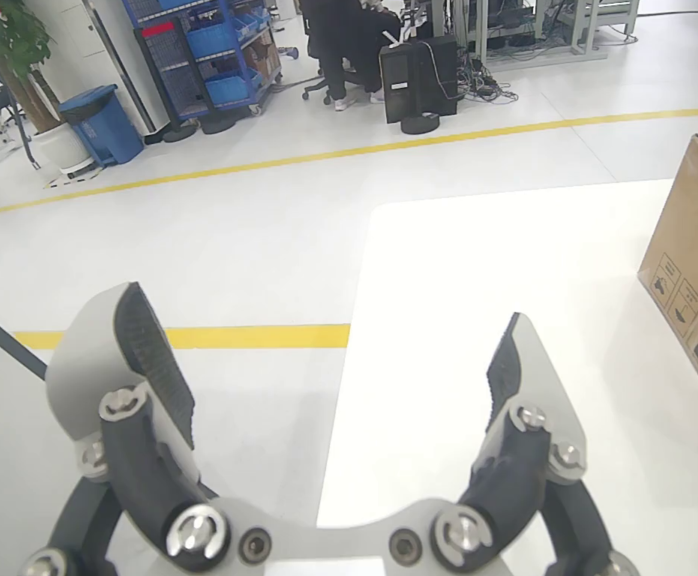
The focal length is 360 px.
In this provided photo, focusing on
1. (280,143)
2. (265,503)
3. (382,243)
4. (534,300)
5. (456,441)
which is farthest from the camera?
(280,143)

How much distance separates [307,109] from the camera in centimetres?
300.7

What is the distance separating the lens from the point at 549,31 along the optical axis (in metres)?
3.303

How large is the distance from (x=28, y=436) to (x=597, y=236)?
0.667 metres

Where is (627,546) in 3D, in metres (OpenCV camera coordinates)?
(0.192, 0.177, 0.230)

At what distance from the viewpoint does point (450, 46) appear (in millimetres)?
2090

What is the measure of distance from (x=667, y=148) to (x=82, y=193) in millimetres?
3705

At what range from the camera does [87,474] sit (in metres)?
0.074

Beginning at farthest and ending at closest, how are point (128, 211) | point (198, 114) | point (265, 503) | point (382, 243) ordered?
point (198, 114) → point (128, 211) → point (265, 503) → point (382, 243)

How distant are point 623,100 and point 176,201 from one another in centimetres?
283.4

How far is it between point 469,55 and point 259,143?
1900mm

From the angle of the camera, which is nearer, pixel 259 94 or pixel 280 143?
pixel 280 143

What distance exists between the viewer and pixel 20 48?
2.253 m

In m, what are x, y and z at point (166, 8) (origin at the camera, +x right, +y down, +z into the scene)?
(-1.378, -2.117, 2.614)

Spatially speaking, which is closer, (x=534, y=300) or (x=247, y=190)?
(x=534, y=300)

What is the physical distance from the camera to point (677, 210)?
324 millimetres

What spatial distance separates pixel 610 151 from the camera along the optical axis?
5.826 feet

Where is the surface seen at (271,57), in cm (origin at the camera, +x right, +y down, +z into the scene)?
(-77.3, -230.9, 357.3)

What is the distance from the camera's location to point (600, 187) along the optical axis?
0.537 m

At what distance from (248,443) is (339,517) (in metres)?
0.801

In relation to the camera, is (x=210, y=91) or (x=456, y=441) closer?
(x=456, y=441)

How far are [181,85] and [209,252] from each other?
2.122 meters

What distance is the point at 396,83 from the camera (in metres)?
2.245
